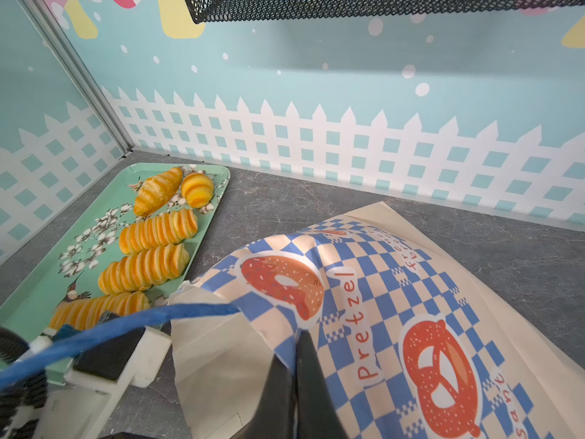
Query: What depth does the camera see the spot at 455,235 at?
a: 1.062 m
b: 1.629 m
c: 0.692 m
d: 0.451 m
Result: d
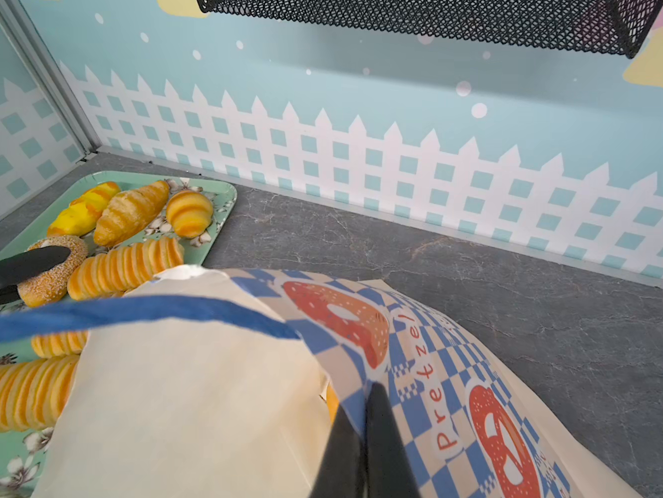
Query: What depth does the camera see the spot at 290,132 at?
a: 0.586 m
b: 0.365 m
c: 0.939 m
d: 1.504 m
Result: a
